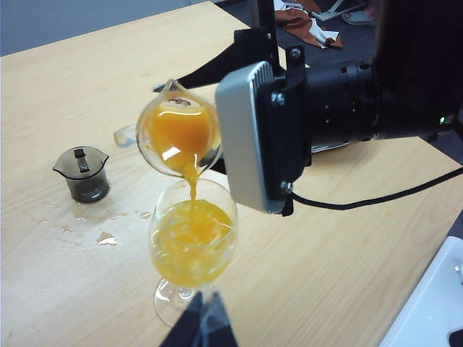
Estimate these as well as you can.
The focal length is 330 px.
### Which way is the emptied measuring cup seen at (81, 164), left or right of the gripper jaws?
left

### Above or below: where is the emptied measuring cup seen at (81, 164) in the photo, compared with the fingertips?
above

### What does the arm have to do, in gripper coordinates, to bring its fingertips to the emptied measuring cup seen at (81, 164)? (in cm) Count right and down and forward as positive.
(-21.6, 13.5, 35.0)

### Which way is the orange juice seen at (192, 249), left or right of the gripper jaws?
left

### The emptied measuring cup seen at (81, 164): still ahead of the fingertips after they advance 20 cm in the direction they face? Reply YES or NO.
YES

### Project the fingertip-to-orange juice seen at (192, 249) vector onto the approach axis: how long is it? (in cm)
13.8

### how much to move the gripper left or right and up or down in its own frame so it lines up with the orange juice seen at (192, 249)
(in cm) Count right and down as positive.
(-2.9, 10.2)

